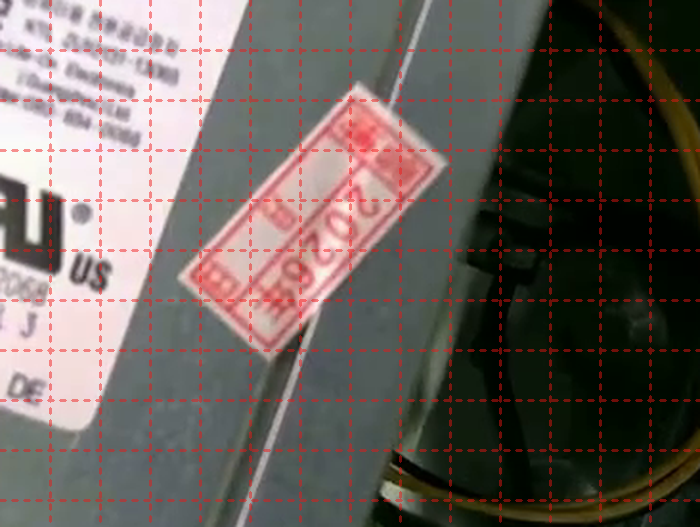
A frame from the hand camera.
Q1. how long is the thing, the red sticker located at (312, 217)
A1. 15 millimeters

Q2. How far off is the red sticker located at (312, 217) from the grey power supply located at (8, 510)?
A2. 23 millimeters

